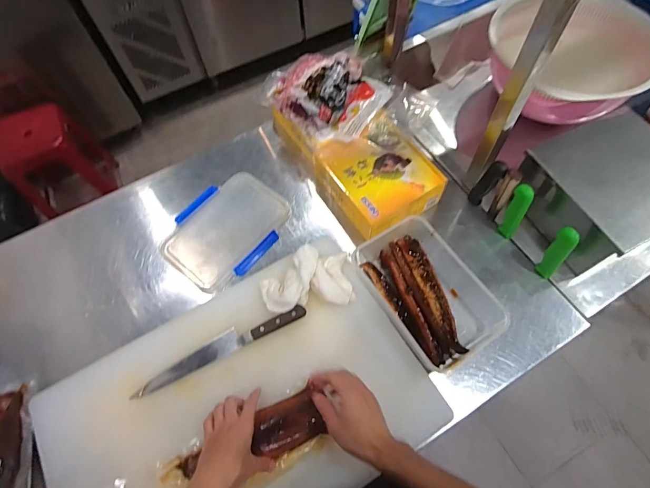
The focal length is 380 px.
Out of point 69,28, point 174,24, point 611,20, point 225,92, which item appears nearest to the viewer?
point 611,20

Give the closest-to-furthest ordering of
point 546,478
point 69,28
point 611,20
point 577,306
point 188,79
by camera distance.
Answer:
point 577,306, point 611,20, point 546,478, point 69,28, point 188,79

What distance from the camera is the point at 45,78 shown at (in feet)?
4.957

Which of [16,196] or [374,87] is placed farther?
[16,196]

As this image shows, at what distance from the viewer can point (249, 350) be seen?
0.653 m

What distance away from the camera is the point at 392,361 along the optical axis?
65.8 cm

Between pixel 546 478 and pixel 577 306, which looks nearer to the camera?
pixel 577 306

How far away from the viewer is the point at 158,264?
0.762 metres

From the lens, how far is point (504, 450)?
1293mm

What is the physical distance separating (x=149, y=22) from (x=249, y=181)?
1237 millimetres

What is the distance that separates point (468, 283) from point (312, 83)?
0.496m

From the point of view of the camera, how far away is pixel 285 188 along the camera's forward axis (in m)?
0.843

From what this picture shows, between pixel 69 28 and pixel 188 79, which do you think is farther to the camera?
pixel 188 79

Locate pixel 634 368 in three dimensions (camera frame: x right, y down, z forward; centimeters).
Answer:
(117.5, 47.0, 144.6)

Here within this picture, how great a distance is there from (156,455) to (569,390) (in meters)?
1.398

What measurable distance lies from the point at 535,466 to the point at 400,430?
38.65 inches

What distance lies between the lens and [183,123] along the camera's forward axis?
6.491ft

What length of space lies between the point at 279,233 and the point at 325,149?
0.643 ft

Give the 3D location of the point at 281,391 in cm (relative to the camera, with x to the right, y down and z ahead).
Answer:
(-7.1, 24.3, 62.7)

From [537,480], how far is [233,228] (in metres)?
1.292

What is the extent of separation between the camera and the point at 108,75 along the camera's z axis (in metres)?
1.675

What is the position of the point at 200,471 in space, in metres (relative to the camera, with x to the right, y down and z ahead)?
(-0.161, 0.295, 0.493)

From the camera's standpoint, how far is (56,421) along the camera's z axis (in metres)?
0.623
